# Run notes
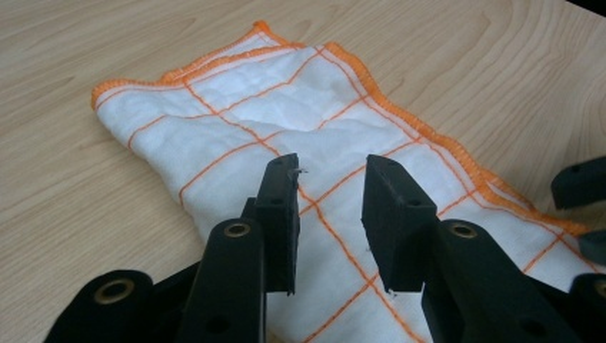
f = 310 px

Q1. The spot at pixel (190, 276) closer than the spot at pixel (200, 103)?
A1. Yep.

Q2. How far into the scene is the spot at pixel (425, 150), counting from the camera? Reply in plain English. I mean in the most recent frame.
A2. Close to 7.0 inches.

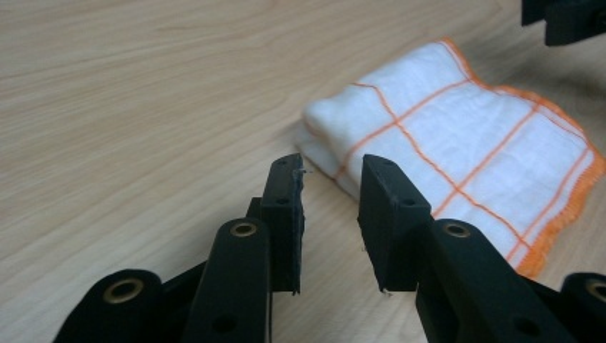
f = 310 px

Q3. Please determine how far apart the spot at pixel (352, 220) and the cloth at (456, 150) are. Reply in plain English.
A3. Looks like 2.6 inches.

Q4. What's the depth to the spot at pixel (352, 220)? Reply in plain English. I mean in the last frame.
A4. I'd say 5.8 inches.

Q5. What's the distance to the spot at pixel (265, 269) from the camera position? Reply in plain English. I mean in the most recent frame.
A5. Roughly 2.4 inches from the viewpoint.

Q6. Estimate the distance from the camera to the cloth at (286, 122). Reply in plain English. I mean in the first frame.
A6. 7.4 inches from the camera.

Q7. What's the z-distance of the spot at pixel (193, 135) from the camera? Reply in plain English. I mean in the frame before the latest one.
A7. The spot at pixel (193, 135) sits about 6.1 inches away.

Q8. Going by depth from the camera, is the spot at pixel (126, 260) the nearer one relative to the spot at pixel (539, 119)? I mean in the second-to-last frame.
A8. Yep.

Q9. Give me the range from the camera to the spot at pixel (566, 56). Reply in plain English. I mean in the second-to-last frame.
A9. Roughly 9.9 inches.

